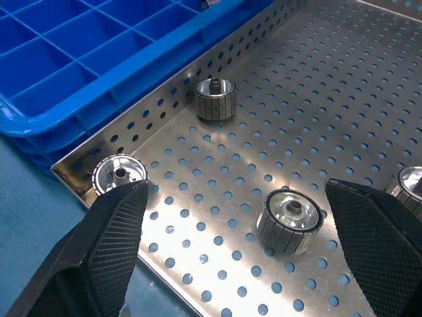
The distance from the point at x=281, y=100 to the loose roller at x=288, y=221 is 14.0 cm.
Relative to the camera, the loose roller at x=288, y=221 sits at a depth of 16.4 cm.
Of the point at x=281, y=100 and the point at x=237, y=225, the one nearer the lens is the point at x=237, y=225.
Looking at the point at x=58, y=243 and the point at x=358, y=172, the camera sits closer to the point at x=58, y=243.
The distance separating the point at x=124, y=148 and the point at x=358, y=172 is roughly 19.5 cm.
